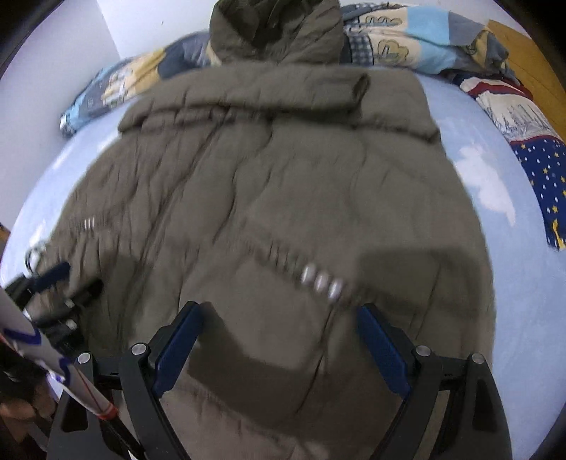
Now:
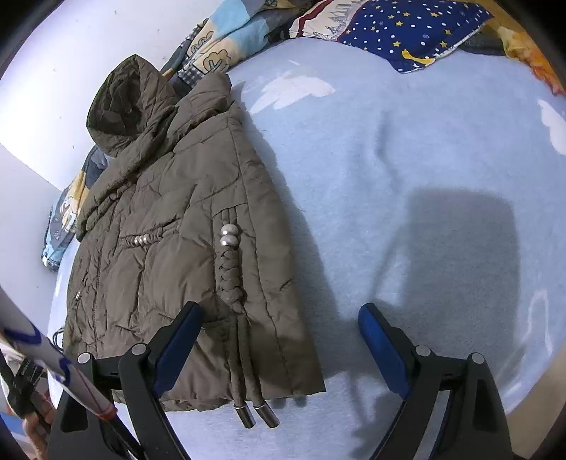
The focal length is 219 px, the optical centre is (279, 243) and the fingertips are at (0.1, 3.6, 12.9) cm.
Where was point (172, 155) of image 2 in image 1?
[358, 140]
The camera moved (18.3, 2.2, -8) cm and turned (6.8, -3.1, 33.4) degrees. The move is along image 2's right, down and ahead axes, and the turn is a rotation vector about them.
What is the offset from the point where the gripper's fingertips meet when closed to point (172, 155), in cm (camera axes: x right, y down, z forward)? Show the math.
Match in image 1: (358, 140)
Lens distortion: too large to triangulate
Depth ≈ 26.0 cm
Right of the camera ≈ -14.9 cm
Down from the camera ≈ -12.2 cm
Offset = (right, down, depth) - fingertips = (-14.9, -12.2, 26.0) - (0.1, 3.6, 12.9) = (-15.0, -15.8, 13.1) cm
Is that point where the fingertips would close? no
